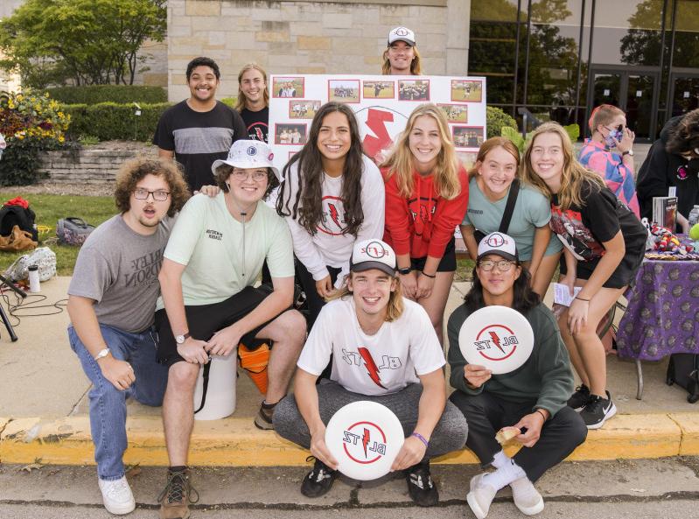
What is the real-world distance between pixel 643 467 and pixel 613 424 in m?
0.27

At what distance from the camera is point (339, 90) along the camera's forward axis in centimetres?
573

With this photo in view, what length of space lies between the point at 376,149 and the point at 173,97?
12219 millimetres

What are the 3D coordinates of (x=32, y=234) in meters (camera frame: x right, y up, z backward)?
(-4.05, 0.32, -7.99)

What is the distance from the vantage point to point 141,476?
11.1 feet

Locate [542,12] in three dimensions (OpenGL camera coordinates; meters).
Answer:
(6.01, 7.67, -19.42)

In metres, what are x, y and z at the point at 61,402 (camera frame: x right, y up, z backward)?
(-1.79, -0.89, -3.88)

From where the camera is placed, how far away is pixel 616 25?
65.2ft

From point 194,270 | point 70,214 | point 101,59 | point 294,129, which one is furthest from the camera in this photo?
point 101,59

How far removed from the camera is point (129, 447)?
3473mm

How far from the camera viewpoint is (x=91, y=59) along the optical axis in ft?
68.3

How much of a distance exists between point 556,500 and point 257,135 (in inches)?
152

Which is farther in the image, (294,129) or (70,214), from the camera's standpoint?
(70,214)

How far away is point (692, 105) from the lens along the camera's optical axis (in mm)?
20766

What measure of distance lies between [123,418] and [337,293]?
4.08 ft

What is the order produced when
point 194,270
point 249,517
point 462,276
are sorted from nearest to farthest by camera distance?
point 249,517
point 194,270
point 462,276

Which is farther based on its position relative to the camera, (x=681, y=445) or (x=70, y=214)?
(x=70, y=214)

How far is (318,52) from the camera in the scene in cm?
1584

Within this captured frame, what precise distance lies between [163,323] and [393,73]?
11.0 feet

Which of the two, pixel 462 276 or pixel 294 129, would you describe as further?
pixel 462 276

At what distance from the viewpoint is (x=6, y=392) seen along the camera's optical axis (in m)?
3.99

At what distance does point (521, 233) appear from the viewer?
3850mm

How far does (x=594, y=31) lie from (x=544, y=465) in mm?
19870
